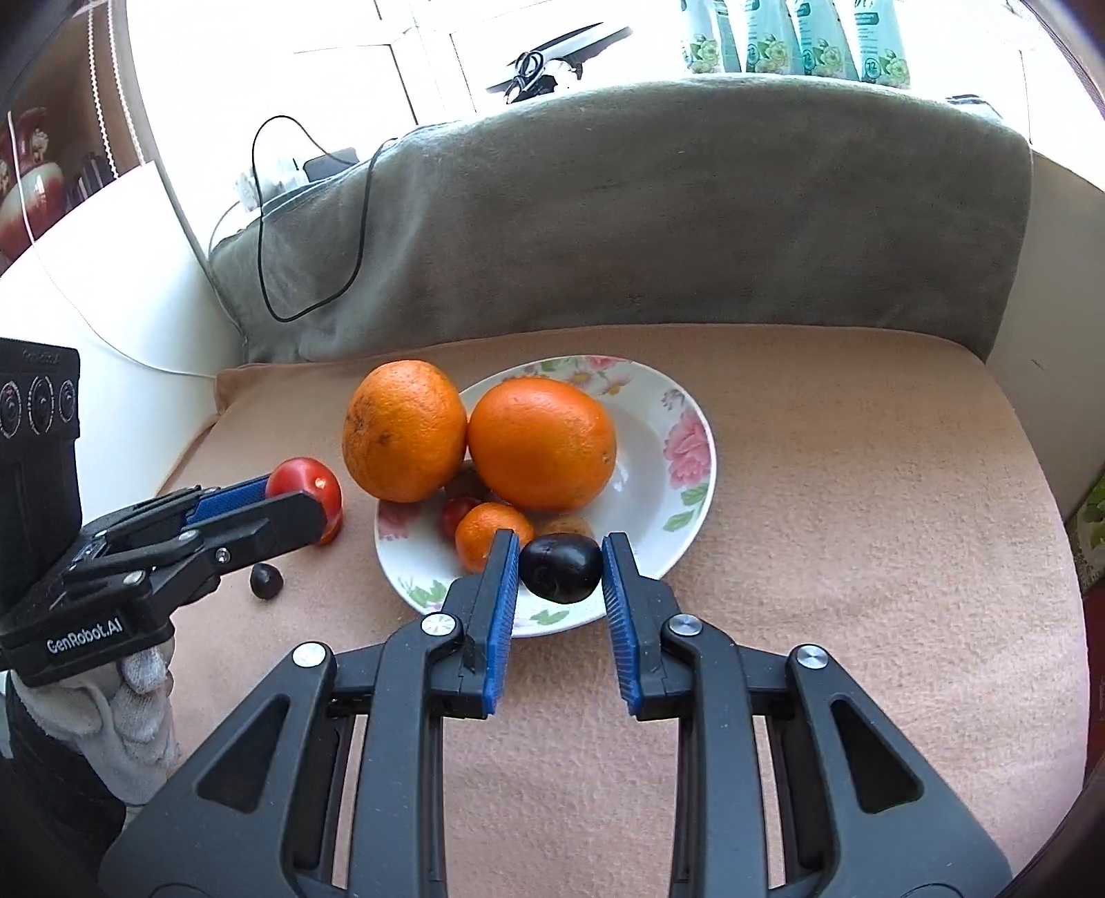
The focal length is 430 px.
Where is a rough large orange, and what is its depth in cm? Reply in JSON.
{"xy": [405, 419], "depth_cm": 18.1}
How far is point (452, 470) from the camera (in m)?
0.200
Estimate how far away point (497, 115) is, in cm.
21.7
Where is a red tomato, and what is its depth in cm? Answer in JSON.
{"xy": [450, 506], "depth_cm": 21.4}
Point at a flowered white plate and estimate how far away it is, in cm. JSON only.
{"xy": [657, 494], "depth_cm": 19.4}
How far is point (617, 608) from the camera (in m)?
0.090
